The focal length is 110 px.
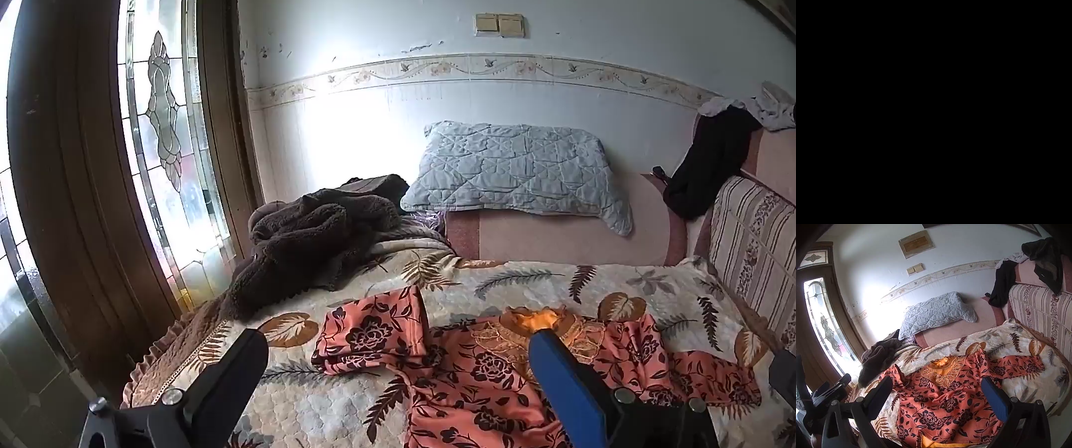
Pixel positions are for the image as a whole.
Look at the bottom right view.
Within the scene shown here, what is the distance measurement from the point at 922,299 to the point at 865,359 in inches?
32.44

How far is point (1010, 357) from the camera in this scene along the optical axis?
42.7 cm

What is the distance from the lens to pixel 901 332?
0.855 m

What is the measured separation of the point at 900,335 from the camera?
869 mm

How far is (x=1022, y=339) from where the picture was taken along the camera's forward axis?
49.6cm

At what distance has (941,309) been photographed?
783mm

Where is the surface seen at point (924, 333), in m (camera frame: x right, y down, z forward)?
(-0.096, -0.101, 0.895)

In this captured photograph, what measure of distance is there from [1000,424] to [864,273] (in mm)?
1718

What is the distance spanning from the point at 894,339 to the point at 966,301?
771 mm

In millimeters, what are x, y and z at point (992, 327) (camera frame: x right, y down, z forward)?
(480, -154, 794)

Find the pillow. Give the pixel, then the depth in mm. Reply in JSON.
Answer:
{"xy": [937, 314], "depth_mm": 775}

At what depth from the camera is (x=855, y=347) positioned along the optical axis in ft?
3.584

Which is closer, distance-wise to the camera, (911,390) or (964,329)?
(911,390)

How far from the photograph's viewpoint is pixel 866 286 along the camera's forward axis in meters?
0.956

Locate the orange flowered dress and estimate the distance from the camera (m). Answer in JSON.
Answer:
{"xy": [947, 398], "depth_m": 0.386}

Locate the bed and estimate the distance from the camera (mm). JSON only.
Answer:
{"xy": [1020, 389], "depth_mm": 285}

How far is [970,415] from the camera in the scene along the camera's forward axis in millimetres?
286

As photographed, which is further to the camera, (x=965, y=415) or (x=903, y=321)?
(x=903, y=321)

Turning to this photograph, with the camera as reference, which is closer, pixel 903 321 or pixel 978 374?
pixel 978 374

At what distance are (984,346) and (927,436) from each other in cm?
57.4
